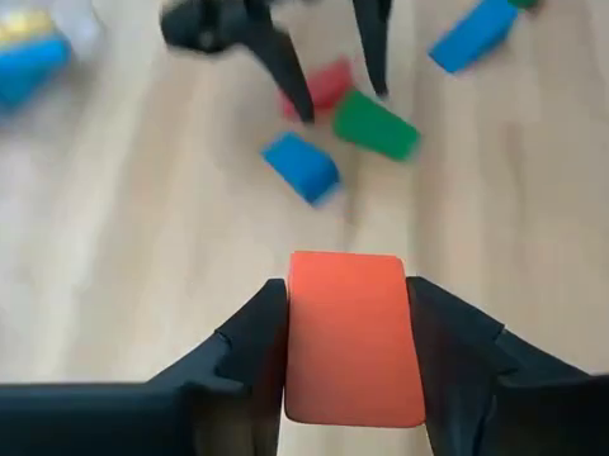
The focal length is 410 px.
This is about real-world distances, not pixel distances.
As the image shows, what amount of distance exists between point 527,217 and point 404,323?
23.9 cm

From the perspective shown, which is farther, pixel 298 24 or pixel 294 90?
pixel 298 24

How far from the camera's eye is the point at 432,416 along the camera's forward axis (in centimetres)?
7.7

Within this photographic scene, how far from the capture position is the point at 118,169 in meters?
0.339

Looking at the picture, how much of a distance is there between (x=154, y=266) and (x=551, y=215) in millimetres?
285

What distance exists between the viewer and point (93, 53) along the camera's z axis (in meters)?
0.394

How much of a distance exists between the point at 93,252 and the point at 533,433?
324 mm

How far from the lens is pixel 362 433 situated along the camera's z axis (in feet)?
0.804

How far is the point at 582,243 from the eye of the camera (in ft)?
0.905

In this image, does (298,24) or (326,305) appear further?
(298,24)

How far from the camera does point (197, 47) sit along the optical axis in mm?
264

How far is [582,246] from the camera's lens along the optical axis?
10.84 inches

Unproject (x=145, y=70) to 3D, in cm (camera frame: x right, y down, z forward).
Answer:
(-14.8, -14.6, 37.8)

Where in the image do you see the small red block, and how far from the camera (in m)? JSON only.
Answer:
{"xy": [325, 86], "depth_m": 0.321}

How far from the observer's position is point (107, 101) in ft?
1.208

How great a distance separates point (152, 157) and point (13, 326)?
6.44 inches

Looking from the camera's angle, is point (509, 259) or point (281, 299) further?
point (509, 259)

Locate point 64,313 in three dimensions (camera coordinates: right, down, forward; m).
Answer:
(-0.176, 0.062, 0.294)
